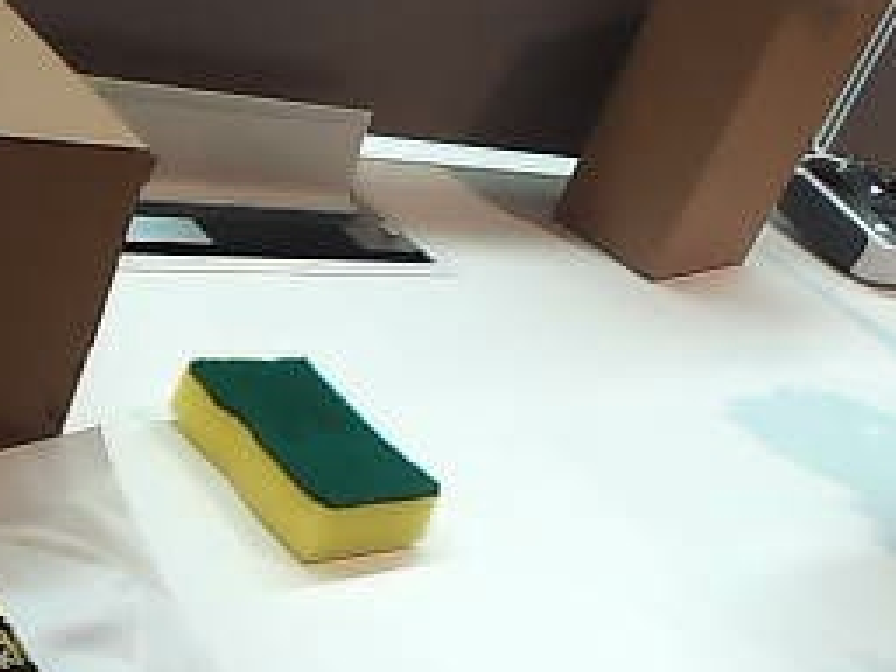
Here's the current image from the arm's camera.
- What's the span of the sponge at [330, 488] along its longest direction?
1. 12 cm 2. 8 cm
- 1
